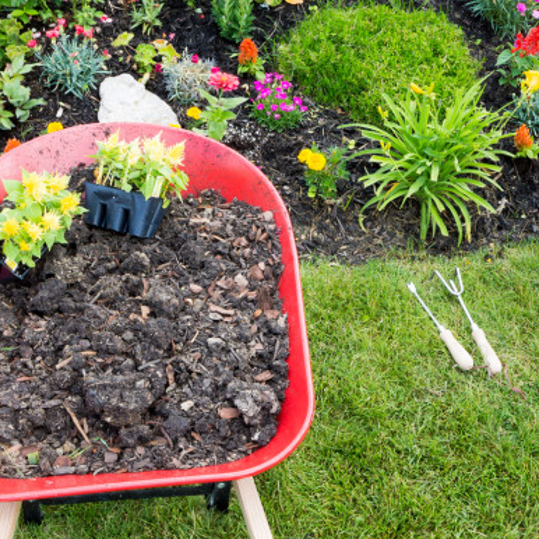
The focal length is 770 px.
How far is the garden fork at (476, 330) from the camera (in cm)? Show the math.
Opposite edges: (438, 271), (493, 375)
Real size ~ 43.6 cm
Apparent size = sqrt((493 - 438)**2 + (375 - 271)**2) = 118 px
Distance = focal length * real size / apparent size = 770 * 43.6 / 118 = 284.5 cm
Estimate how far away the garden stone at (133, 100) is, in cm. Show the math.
Opposite edges: (98, 111), (177, 115)
Real size ~ 33.6 cm
Apparent size = sqrt((177 - 98)**2 + (115 - 111)**2) = 79 px
Distance = focal length * real size / apparent size = 770 * 33.6 / 79 = 327.5 cm
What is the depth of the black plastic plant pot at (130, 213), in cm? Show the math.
Opposite edges: (85, 197), (164, 216)
Real size ~ 21.8 cm
Apparent size = sqrt((164 - 85)**2 + (216 - 197)**2) = 81 px
Distance = focal length * real size / apparent size = 770 * 21.8 / 81 = 207.2 cm
